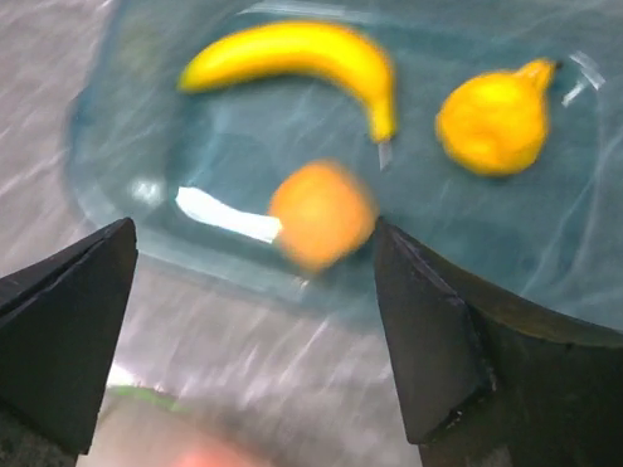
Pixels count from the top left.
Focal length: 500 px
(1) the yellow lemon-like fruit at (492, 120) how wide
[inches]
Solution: Around 2.4 inches.
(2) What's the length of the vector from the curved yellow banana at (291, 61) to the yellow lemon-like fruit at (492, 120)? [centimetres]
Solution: Around 14.0 centimetres.
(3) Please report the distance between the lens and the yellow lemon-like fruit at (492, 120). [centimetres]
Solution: Around 29.2 centimetres.
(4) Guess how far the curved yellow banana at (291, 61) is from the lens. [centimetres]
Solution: Around 35.2 centimetres.
